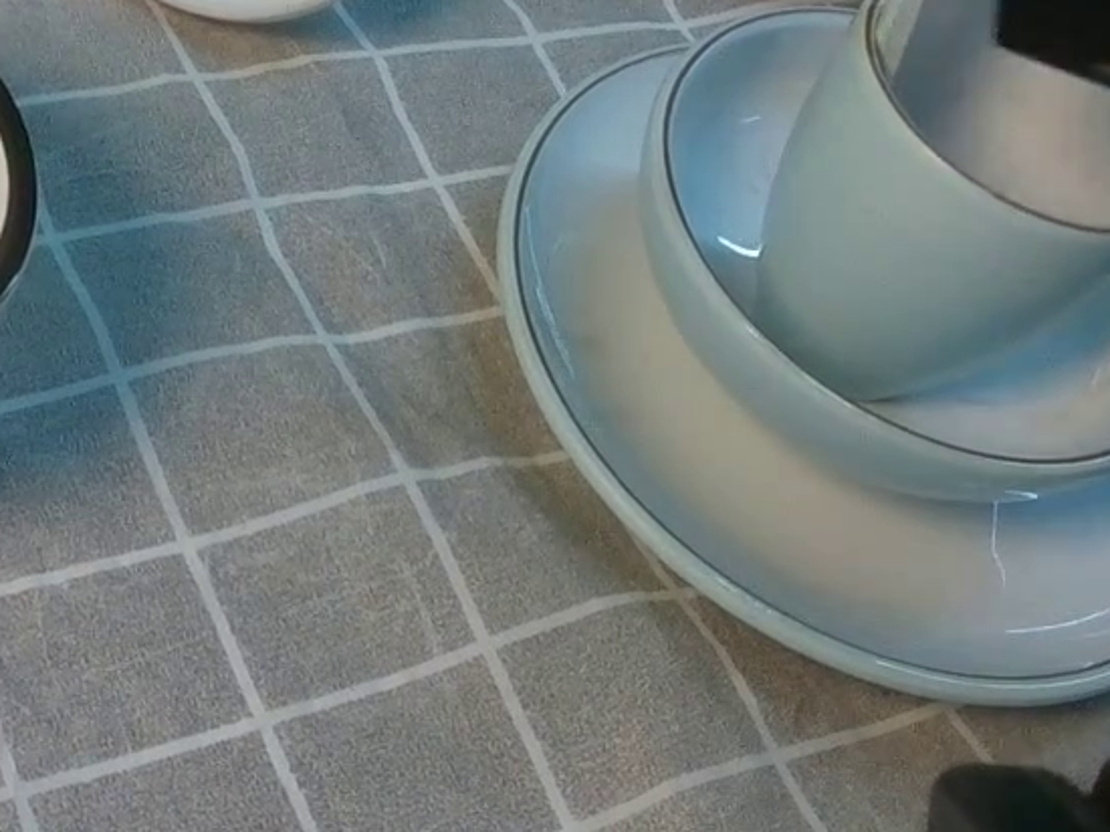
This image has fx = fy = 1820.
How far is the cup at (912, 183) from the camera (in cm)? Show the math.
Actual size ≈ 6.6 cm
Edge pixels: (805, 101), (1070, 306)
Apparent size = sqrt((1070 - 805)^2 + (306 - 101)^2) = 335 px
Depth = focal length * actual size / apparent size = 1820 * 6.6 / 335 = 35.9 cm
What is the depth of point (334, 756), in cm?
33.7
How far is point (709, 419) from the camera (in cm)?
38.8
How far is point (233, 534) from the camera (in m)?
0.357
